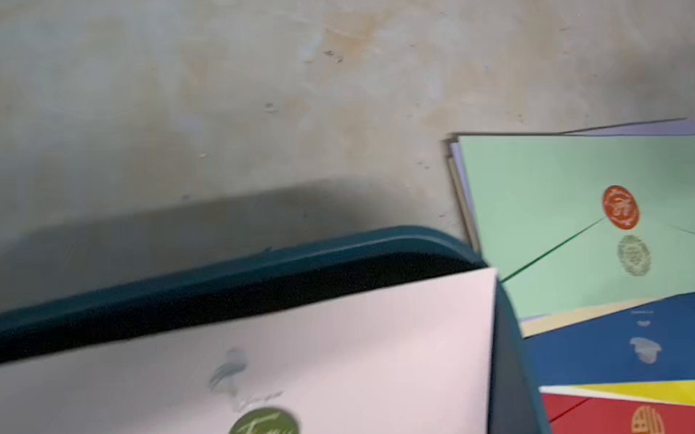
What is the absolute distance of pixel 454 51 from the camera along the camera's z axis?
13.02 inches

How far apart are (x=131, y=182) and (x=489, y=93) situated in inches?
8.89

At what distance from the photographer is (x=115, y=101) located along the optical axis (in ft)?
0.919

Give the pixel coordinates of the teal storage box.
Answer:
[162, 288]

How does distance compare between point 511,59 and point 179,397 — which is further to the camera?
point 511,59

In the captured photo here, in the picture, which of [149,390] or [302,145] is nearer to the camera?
[149,390]

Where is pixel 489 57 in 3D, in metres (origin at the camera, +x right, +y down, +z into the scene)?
(0.103, -0.107, 0.335)

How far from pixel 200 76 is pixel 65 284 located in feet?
0.401

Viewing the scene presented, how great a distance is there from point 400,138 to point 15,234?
0.202 meters

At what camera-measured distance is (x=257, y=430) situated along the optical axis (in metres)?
0.199

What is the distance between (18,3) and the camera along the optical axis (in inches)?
11.23

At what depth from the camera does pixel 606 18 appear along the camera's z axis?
368mm

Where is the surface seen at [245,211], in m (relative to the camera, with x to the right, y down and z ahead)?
(-0.053, -0.003, 0.276)

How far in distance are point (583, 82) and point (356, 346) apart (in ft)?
0.888

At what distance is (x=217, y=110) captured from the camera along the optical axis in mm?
289

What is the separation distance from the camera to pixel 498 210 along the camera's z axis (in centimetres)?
29.4

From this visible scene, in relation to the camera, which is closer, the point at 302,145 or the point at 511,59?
the point at 302,145

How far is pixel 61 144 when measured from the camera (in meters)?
0.269
